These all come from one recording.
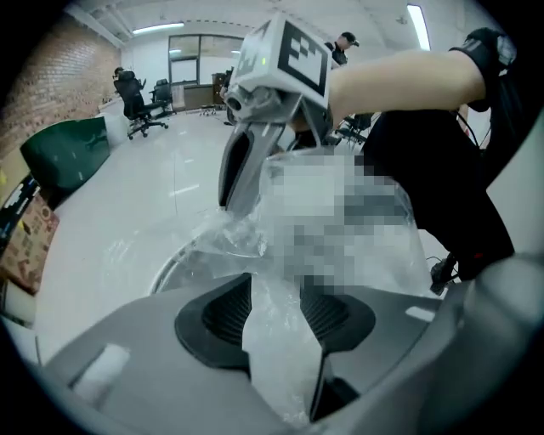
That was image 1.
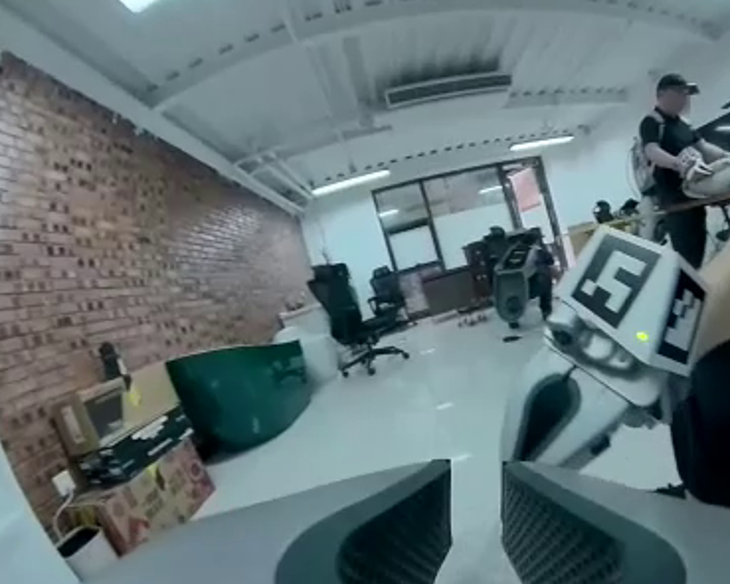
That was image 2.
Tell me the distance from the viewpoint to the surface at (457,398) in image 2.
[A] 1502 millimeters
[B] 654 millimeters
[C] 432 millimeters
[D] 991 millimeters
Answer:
[A] 1502 millimeters
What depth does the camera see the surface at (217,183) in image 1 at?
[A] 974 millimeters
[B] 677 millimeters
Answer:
[B] 677 millimeters
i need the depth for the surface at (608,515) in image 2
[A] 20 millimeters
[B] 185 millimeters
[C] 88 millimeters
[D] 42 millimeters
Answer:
[D] 42 millimeters
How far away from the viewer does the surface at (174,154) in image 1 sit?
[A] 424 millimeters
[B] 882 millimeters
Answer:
[B] 882 millimeters
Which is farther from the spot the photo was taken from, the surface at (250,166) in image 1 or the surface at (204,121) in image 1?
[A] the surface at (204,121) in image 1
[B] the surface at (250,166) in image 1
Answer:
[A] the surface at (204,121) in image 1
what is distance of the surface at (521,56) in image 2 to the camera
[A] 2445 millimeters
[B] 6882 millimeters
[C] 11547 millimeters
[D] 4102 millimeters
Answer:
[A] 2445 millimeters
